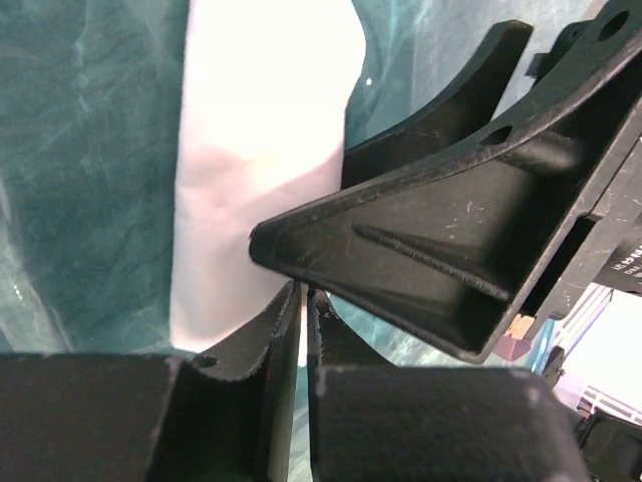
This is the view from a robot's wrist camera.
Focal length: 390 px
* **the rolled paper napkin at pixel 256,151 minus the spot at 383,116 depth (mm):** -70
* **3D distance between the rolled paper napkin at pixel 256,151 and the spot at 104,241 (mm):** 63
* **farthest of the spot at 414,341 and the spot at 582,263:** spot at 414,341
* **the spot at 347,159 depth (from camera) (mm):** 162
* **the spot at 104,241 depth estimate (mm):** 140
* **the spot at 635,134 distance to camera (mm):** 91
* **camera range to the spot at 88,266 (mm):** 139
